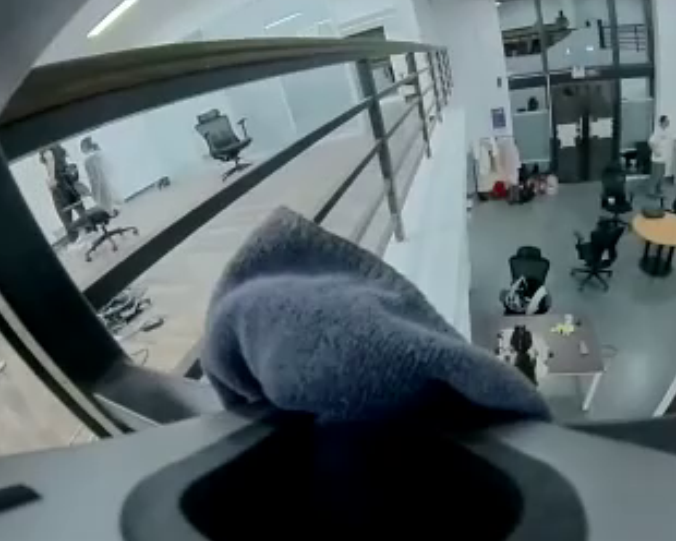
The spot at pixel column 629, row 385 is how far from the camera in centimeters?
Answer: 314 cm
Tell me how far into the scene the blue-grey cloth at pixel column 345, row 326 sits, measured from the camera. (Unit: centimeters)
Answer: 9 cm
The spot at pixel column 426, row 121 is how far from the camera in centimeters?
Answer: 248 cm
Give me the range from the camera to the spot at pixel column 633, row 201. (Unit: centimeters)
Answer: 522 cm
